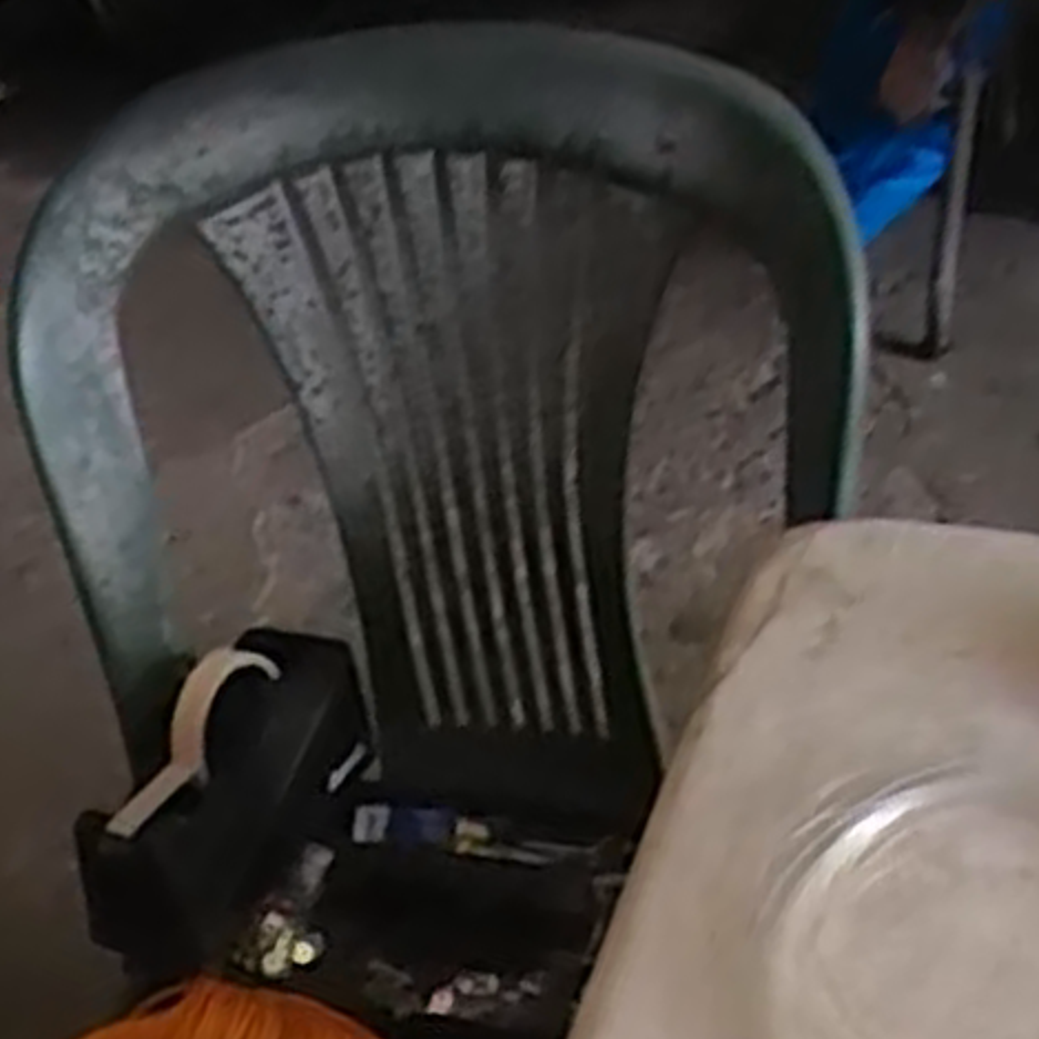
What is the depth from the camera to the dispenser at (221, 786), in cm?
97.6
